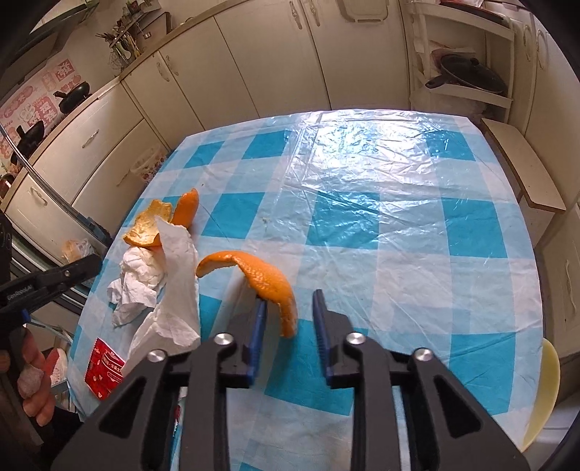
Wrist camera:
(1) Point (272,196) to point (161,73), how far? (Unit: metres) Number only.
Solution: 1.240
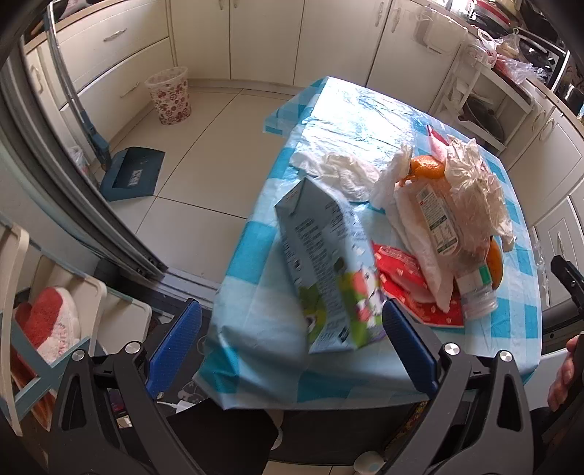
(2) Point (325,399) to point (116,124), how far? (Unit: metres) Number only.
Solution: 1.274
